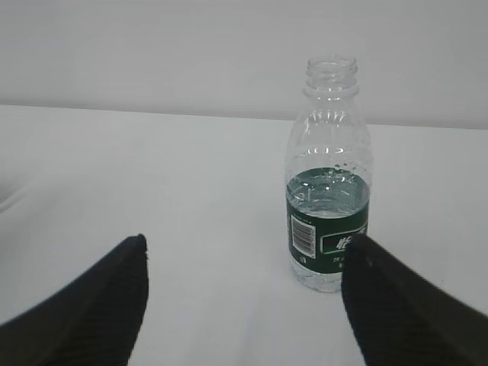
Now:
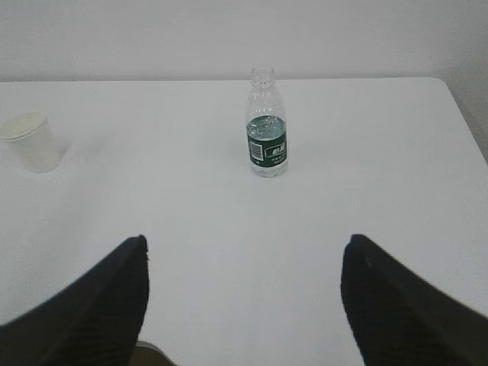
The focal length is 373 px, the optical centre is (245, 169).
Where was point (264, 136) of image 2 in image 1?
[320, 208]
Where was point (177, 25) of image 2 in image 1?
[208, 41]
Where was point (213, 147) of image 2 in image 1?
[229, 219]
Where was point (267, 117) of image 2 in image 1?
[330, 172]
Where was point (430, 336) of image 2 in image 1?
on the gripper
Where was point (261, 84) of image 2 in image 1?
[326, 93]
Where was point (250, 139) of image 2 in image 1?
[292, 212]
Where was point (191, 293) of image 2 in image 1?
out of view
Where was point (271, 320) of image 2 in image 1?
out of view
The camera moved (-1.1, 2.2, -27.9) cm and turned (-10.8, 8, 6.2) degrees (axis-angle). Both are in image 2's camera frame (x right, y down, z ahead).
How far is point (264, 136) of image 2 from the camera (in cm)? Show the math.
Match in image 1: (320, 208)
Lens distortion: small
Corrected for the turn = (320, 208) rotated by (10.8, -8, -6.2) degrees = (267, 132)
Disparity in y = 132 - 136 = -4 px, too small to triangulate
Depth ≈ 53.7 cm
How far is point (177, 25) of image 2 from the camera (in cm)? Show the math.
Match in image 1: (208, 41)
Lens distortion: small
Corrected for the turn = (208, 41) rotated by (10.8, -8, -6.2) degrees = (129, -41)
Disparity in y = -41 - 25 = -66 px
Pixels from centre = -41 - 169 = -210 px
Depth = (focal length × move down - pixels from centre × move ahead) / disparity = (373 × 2.2 - (-210) × (-27.9)) / (-66) = (820.6 - 5859) / (-66) = -5038.4 / (-66) = 76.3 cm
